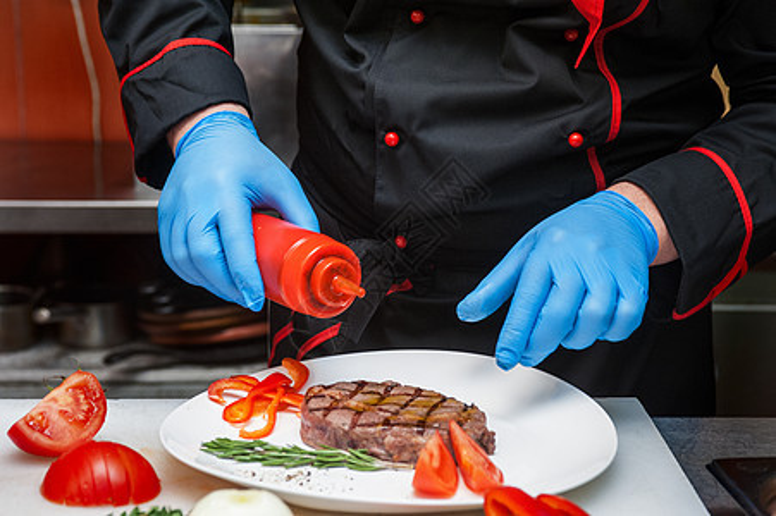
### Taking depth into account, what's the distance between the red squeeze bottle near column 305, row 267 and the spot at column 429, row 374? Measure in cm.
The direct distance between the red squeeze bottle near column 305, row 267 and the spot at column 429, row 374 works out to 20.4 cm.

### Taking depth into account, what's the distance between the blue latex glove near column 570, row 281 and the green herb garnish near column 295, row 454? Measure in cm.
The direct distance between the blue latex glove near column 570, row 281 and the green herb garnish near column 295, row 454 works out to 22.3 cm.

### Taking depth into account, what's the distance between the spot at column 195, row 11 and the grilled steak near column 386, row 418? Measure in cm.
The direct distance between the spot at column 195, row 11 and the grilled steak near column 386, row 418 works out to 37.6 cm.

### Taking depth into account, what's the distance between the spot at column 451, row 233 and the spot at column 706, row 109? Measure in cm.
The direct distance between the spot at column 451, row 233 and the spot at column 706, row 109 works out to 23.6 cm.

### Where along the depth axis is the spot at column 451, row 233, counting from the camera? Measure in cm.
Along the camera's viewing axis, the spot at column 451, row 233 is 112.4 cm out.

